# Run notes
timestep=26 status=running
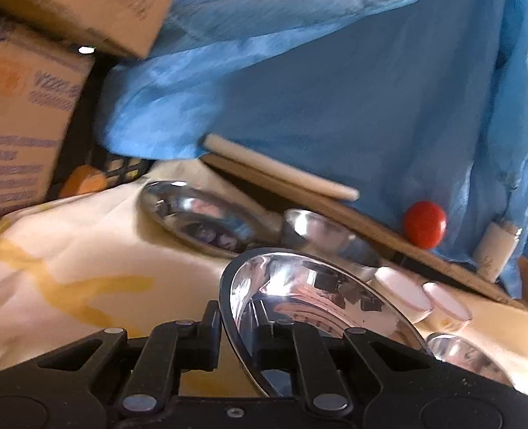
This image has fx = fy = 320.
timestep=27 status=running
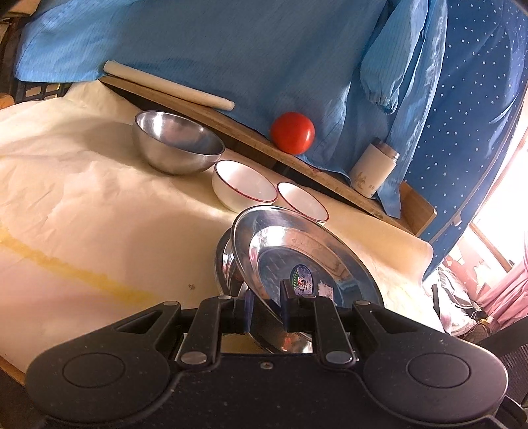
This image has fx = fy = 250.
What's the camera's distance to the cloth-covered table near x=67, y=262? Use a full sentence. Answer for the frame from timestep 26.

The cloth-covered table near x=67, y=262 lies at roughly 169 millimetres from the camera.

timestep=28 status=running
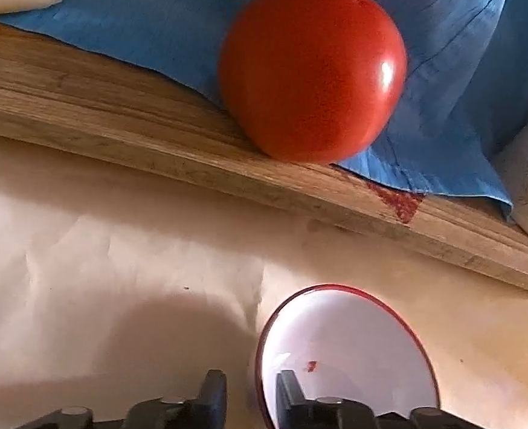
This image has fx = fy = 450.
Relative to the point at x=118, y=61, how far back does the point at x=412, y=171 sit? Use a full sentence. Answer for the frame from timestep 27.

Measured from the camera, the point at x=412, y=171 sits behind the point at x=118, y=61 by 226 millimetres.

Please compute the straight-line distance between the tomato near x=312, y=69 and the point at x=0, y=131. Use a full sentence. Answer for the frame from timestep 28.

The direct distance between the tomato near x=312, y=69 and the point at x=0, y=131 works out to 111 millimetres.

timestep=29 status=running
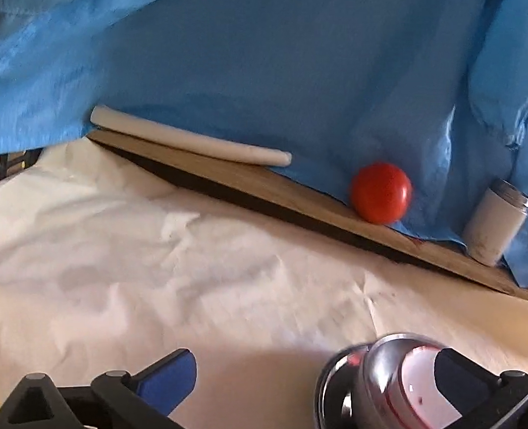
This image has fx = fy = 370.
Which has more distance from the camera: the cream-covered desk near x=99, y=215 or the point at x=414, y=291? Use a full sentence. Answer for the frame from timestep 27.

Comparing the cream-covered desk near x=99, y=215 and the point at x=414, y=291, the more distant object is the point at x=414, y=291.

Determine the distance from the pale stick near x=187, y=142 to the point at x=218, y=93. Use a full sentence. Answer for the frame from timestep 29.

The real-world distance between the pale stick near x=187, y=142 and the point at x=218, y=93 is approximately 70 millimetres.

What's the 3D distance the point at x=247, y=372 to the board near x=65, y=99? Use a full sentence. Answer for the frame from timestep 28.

Between the point at x=247, y=372 and the board near x=65, y=99, the distance is 130 millimetres.

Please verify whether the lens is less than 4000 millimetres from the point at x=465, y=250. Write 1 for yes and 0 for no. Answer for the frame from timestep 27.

1

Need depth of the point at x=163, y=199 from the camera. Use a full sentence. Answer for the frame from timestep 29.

From where the picture was taken, the point at x=163, y=199 is about 414 millimetres away.

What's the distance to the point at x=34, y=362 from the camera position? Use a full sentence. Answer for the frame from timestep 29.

The distance between the lens and the point at x=34, y=362 is 177 millimetres.

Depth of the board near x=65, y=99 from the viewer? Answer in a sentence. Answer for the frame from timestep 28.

The distance from the camera to the board near x=65, y=99 comes out to 149 millimetres.

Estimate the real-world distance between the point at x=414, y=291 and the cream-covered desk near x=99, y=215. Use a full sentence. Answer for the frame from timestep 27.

A straight line from the point at x=414, y=291 to the cream-covered desk near x=99, y=215 would be 500 millimetres long.

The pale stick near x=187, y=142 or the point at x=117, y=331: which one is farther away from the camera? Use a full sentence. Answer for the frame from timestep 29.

As for the pale stick near x=187, y=142 and the point at x=117, y=331, the farther away is the pale stick near x=187, y=142.

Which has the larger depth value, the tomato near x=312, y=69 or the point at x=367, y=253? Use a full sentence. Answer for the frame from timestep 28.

Between the tomato near x=312, y=69 and the point at x=367, y=253, the greater distance from the camera belongs to the point at x=367, y=253.

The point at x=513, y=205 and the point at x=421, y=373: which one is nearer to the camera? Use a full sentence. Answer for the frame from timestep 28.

Comparing how far the point at x=513, y=205 and the point at x=421, y=373 are from the camera, the nearer is the point at x=421, y=373.

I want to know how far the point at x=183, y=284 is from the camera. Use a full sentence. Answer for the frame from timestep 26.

The point at x=183, y=284 appears at a camera distance of 229 millimetres.

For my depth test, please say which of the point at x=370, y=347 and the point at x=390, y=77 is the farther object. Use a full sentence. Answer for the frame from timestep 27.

Checking the point at x=370, y=347 against the point at x=390, y=77, the farther from the camera turns out to be the point at x=390, y=77.

